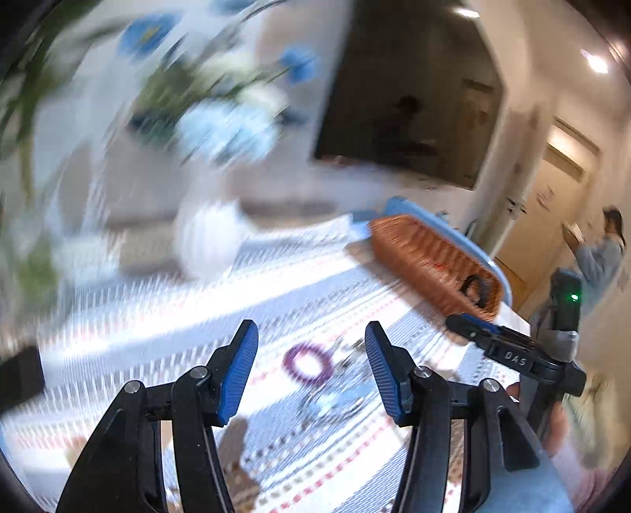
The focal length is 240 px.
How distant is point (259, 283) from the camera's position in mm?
333

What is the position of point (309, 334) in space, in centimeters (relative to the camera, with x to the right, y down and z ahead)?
(-0.5, 8.6, 28.8)

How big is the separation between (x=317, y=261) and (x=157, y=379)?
0.304m

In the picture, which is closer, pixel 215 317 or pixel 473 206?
pixel 215 317

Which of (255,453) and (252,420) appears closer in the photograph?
(255,453)

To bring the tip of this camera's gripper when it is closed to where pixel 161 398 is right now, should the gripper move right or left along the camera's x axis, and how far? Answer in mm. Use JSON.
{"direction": "left", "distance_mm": 52}

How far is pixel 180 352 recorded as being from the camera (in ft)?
0.714

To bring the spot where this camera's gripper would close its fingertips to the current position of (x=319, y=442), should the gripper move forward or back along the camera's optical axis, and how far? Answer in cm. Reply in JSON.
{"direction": "forward", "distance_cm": 5.3}

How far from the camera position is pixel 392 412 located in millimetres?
69

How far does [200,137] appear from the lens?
17.8 centimetres

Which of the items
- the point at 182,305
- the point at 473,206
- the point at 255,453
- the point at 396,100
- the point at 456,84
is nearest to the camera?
the point at 255,453

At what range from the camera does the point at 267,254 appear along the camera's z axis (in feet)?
1.279

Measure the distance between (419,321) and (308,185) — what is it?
1.111 feet

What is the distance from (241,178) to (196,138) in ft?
0.699

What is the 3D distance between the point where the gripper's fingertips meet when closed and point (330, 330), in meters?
0.179

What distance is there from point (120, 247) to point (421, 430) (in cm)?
38.6

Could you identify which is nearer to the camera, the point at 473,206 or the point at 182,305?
the point at 182,305

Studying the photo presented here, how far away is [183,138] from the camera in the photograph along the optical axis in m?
0.175

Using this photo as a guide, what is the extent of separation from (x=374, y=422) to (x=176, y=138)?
1.128 feet

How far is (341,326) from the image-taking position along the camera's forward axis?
310 millimetres

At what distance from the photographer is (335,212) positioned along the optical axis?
0.525 m

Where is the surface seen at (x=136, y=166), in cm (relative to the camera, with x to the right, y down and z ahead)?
(-25.3, -13.8, 25.8)

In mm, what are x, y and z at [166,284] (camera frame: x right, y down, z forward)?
(-197, 29, 282)

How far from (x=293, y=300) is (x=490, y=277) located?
413 millimetres

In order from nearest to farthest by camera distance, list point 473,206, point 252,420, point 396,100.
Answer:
point 252,420 → point 396,100 → point 473,206

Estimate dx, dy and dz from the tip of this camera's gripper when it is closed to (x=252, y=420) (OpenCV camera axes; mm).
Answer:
(-57, 111, 56)

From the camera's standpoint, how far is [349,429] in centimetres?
20.0
